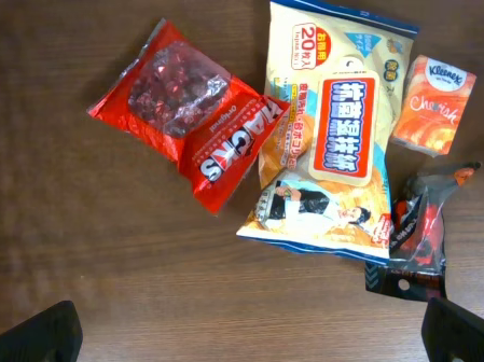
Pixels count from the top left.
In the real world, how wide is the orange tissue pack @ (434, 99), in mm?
51 mm.

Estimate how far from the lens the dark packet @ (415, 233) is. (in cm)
30 cm.

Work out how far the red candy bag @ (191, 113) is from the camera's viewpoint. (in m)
0.30 m.

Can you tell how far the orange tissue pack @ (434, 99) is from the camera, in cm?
30 cm.

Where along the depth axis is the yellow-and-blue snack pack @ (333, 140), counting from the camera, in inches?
11 in.

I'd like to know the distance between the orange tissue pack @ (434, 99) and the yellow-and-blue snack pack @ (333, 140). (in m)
0.10 m.

